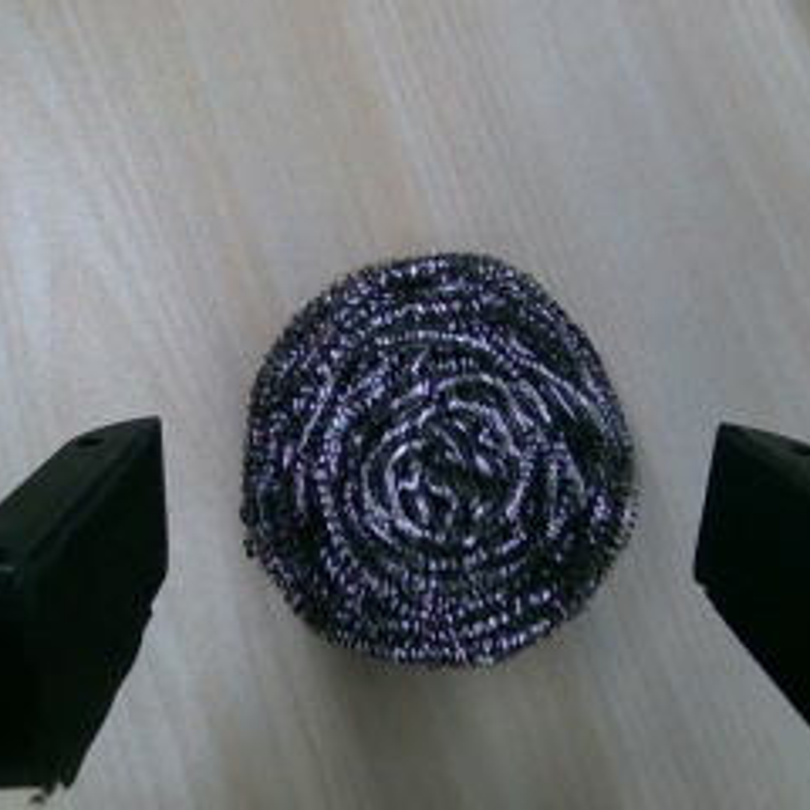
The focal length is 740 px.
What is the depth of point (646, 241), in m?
0.139
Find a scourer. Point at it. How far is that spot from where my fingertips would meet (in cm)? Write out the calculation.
Where the fingertips would meet: at (418, 447), depth ≈ 11.2 cm
Scourer: at (440, 457), depth ≈ 10.1 cm
Ahead = object depth − fingertip depth = 10.1 − 11.2 = -1.1 cm
Right of the fingertips ≈ 0.2 cm
Down from the fingertips ≈ 0.1 cm
Straight-line distance = √(ahead² + right² + down²) = √((-1.1)² + 0.2² + 0.1²) = 1.1 cm
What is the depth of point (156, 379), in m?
0.140
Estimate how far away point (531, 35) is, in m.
0.142
